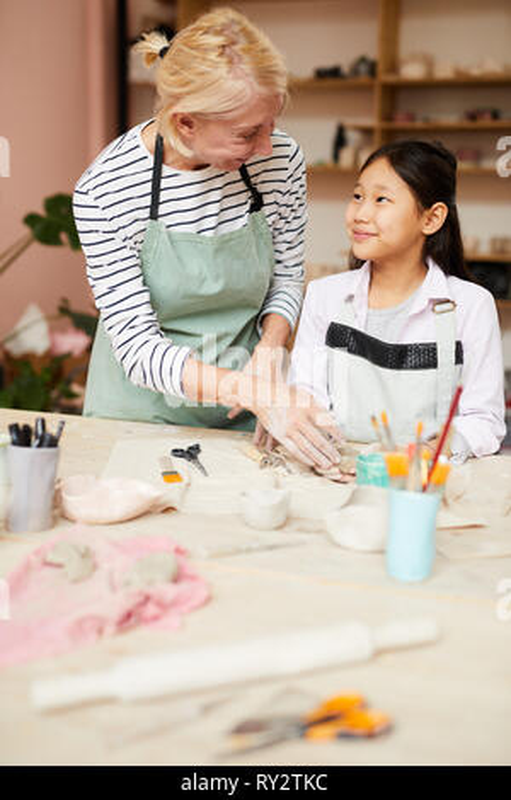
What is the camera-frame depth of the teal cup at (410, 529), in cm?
112.8
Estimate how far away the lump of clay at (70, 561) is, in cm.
111.5
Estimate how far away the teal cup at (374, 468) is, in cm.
144.9
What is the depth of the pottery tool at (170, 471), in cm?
153.2
